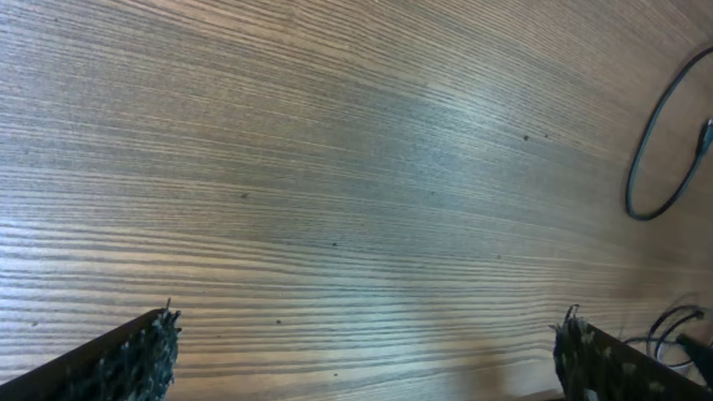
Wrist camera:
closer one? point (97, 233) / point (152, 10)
point (152, 10)

